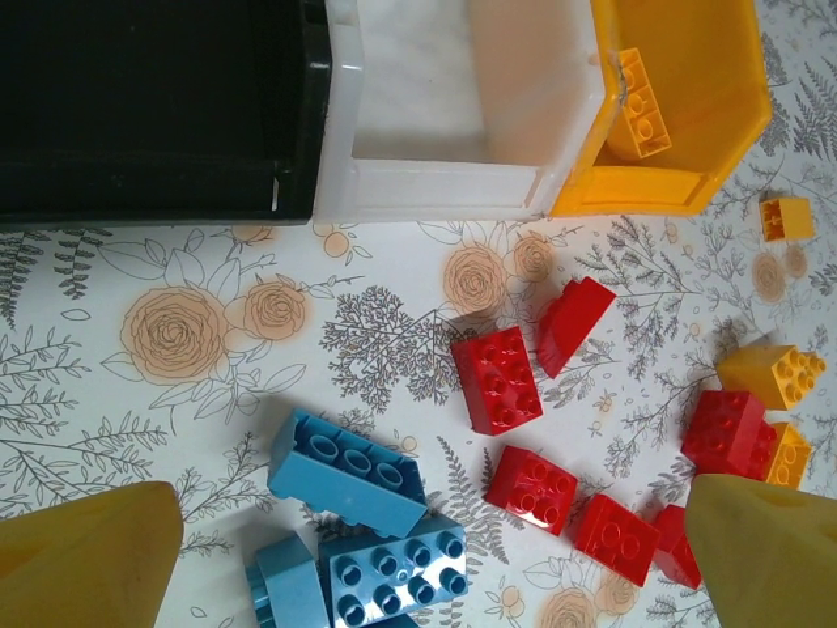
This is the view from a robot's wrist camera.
The white bin located at [463, 107]: nearer than 160 millimeters to the end effector's fingertips? Return a boolean.
False
Which way is the orange-yellow bin located at [699, 46], left or right of the gripper jaws? Tell me briefly.
Should be right.
In the gripper's own coordinates, how far up or down is the orange-yellow bin located at [699, 46] from its approach axis? Tell me briefly.
Looks like 84 millimeters up.
